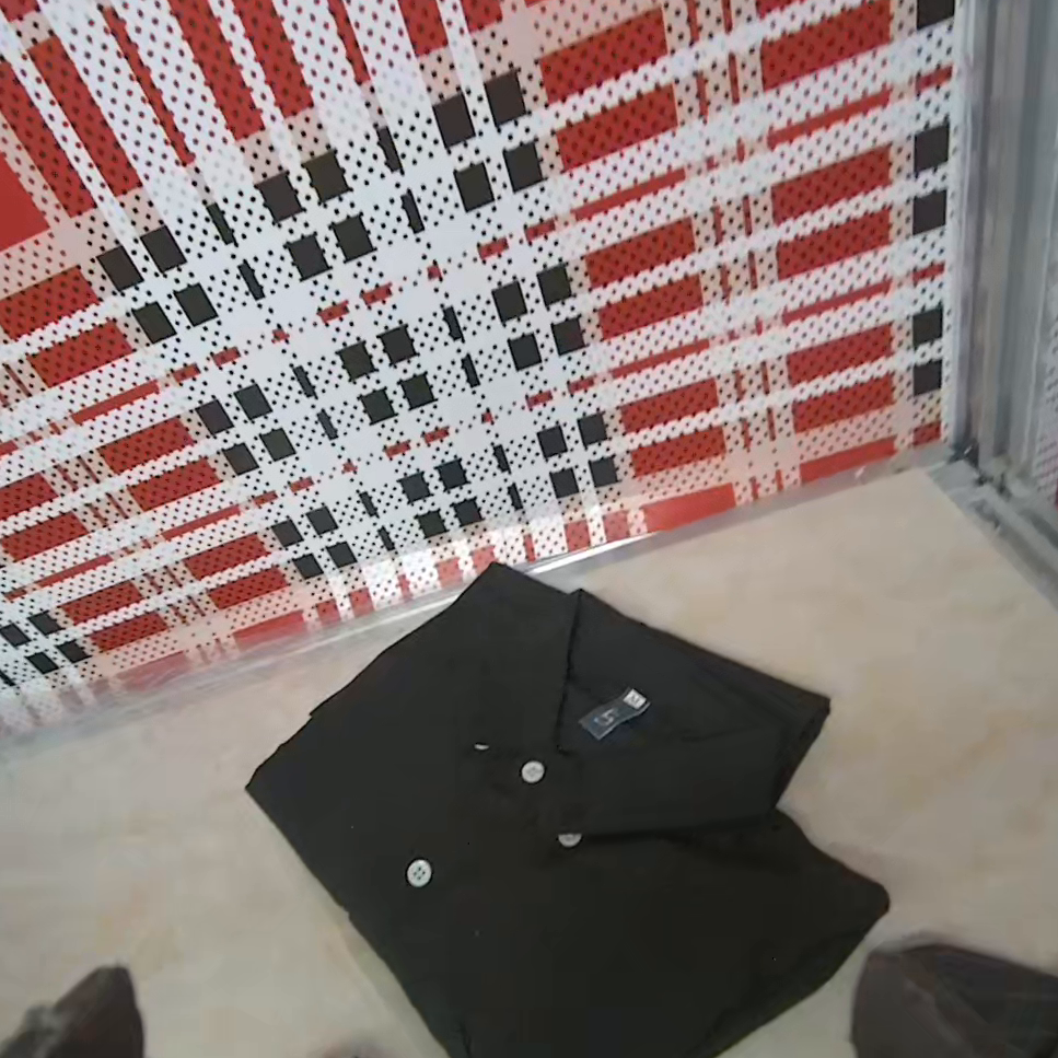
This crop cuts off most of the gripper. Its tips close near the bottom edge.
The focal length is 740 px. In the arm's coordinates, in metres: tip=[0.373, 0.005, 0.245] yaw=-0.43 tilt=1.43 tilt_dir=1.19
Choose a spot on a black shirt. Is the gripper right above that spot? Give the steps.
Black shirt: at (586, 894)
Going straight down, the gripper lands: below the image
Gap right in the image ≈ -0.023 m
Gap up in the image ≈ 0.163 m
Image right, in the arm's axes = (cos(yaw), sin(yaw)) = (cos(-0.43), sin(-0.43)) = (0.909, -0.417)
Image up, in the arm's axes = (-sin(yaw), cos(yaw)) = (0.417, 0.909)
Move = gap right × image right + gap up × image up = -0.023 × (0.909, -0.417) + 0.163 × (0.417, 0.909) = (0.047, 0.158) m
New position = tip + move = (0.373, 0.005) + (0.047, 0.158) = (0.420, 0.163) m
Distance to move = √(0.047² + 0.158²) = 0.165 m
Lined up (within 0.02 m)? 0.165 ≥ 0.02, so no
